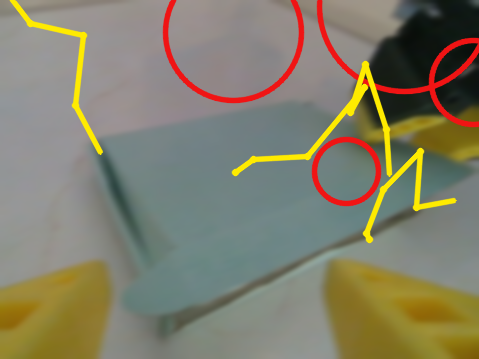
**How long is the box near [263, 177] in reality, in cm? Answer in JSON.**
{"result_cm": 21.7}

